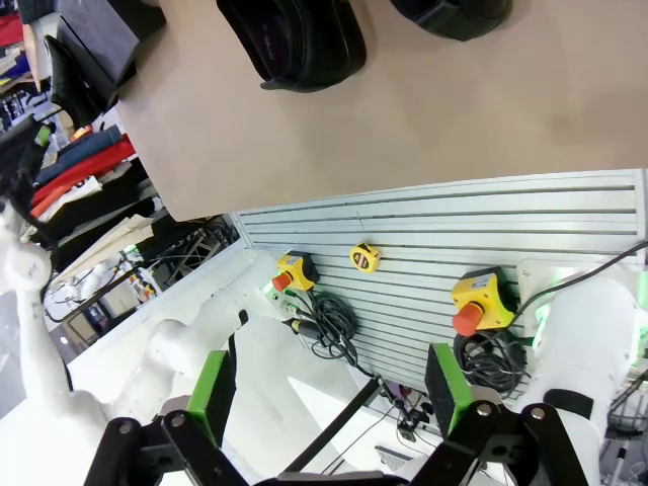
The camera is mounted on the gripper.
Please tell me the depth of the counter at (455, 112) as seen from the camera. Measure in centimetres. 30.2
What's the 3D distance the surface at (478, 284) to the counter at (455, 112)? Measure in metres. 0.300
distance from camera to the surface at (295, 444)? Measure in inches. 53.1
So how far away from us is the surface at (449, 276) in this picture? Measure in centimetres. 61.3
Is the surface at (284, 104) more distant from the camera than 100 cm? nope
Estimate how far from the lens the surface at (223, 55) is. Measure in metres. 0.462
